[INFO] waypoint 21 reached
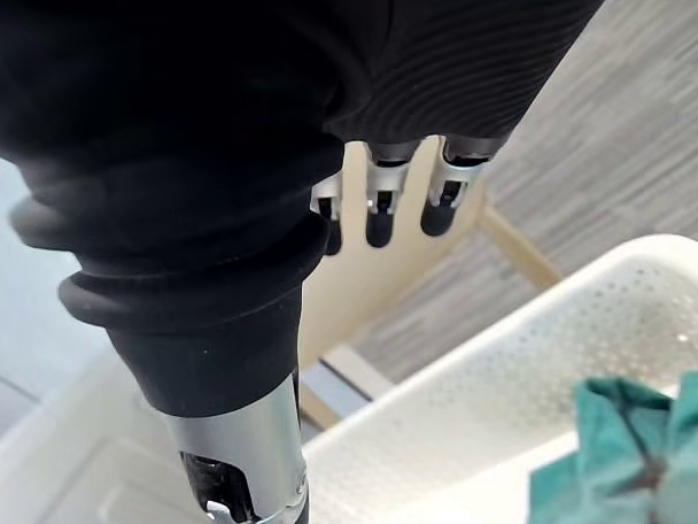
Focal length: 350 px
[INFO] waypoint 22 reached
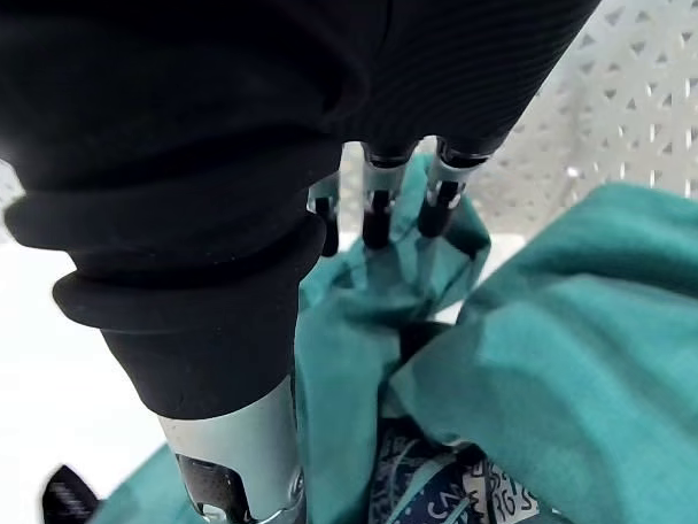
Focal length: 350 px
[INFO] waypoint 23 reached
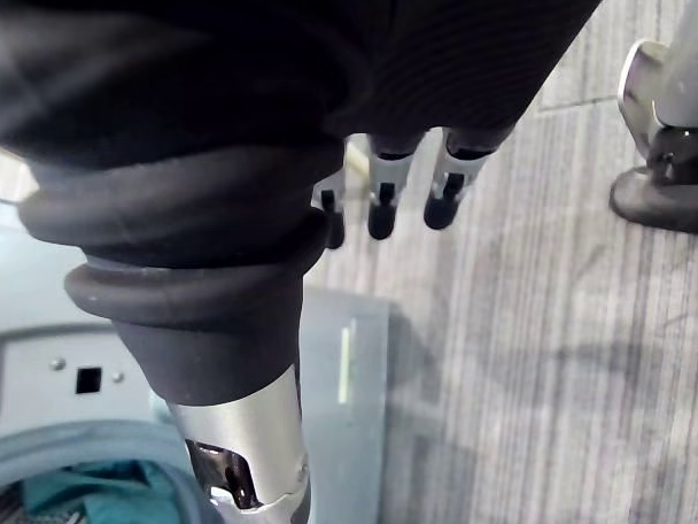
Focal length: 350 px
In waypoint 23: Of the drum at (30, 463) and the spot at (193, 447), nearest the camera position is the spot at (193, 447).
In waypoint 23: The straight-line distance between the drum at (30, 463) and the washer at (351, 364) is 0.353 m.
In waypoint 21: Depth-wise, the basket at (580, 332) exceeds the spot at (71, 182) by 0.223 m.
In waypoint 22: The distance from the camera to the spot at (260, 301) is 0.063 m.
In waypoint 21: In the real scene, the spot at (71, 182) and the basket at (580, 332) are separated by 0.319 m, point to point.
